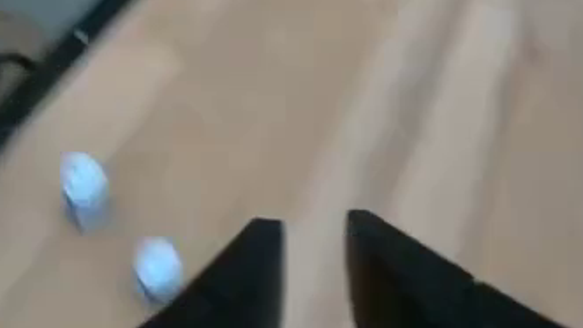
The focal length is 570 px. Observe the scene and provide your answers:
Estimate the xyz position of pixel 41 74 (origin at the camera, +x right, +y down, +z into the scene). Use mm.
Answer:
(-132, -47, 292)

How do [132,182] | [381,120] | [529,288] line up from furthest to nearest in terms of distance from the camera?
1. [381,120]
2. [529,288]
3. [132,182]

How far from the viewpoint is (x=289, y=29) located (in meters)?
0.35

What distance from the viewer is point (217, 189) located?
11.32 inches

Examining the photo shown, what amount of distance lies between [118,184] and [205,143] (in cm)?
4.9

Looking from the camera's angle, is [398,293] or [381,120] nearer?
[398,293]

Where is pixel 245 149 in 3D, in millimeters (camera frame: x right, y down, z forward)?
(-25, -8, 302)

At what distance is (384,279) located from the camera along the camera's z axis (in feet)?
0.27

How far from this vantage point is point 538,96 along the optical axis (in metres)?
0.37

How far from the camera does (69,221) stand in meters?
0.26

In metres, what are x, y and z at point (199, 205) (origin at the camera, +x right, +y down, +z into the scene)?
(-0.045, 0.020, 0.281)

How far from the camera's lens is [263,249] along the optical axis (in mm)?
86

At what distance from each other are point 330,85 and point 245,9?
0.233 feet

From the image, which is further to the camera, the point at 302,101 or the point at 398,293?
the point at 302,101

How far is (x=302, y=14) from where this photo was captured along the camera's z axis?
0.35 meters

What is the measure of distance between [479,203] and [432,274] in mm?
258

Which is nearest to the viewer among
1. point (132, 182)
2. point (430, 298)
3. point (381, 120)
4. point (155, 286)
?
point (430, 298)

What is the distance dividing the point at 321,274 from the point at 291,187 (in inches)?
1.84

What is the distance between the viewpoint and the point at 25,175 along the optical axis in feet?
0.87

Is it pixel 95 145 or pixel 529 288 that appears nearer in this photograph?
pixel 95 145

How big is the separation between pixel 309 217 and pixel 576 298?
0.487 feet

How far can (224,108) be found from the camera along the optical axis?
31.0cm
